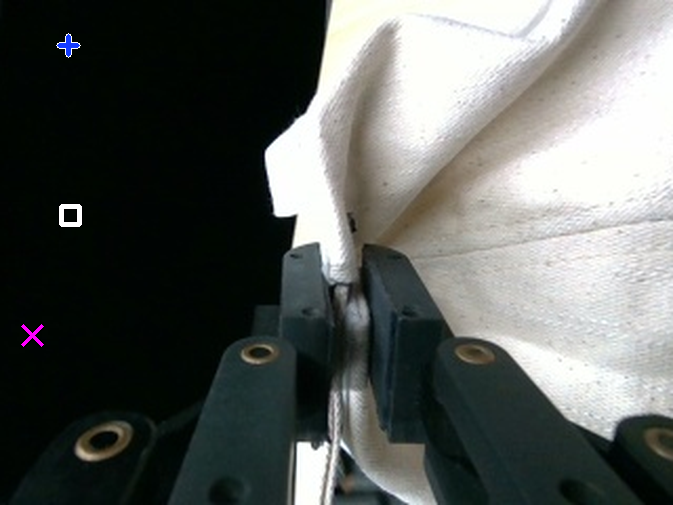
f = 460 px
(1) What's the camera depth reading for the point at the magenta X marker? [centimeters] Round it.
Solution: 100
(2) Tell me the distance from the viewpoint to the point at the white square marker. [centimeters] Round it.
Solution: 100
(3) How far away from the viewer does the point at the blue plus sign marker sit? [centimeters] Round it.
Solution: 95
